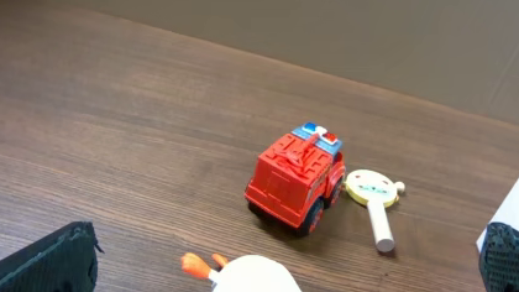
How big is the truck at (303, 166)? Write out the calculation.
Real span: about 8.5 cm
Edge pixels: (276, 219), (324, 128)
Span in the image = sqrt((324 - 276)^2 + (219 - 128)^2) = 103 px
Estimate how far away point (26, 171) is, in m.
0.32
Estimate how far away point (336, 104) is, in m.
0.55
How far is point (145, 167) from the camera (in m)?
0.36
